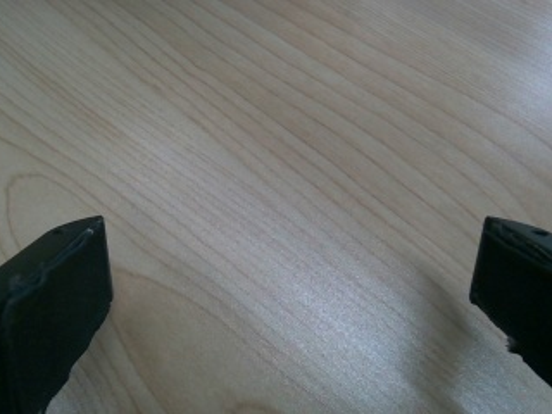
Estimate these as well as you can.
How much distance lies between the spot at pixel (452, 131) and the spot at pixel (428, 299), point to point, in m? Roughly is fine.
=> 0.06
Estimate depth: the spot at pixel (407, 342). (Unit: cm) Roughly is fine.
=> 10
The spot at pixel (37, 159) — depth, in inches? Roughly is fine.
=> 5
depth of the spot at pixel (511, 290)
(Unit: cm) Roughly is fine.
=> 8
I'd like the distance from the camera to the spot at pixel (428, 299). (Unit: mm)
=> 107
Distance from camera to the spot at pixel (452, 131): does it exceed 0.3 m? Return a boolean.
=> False
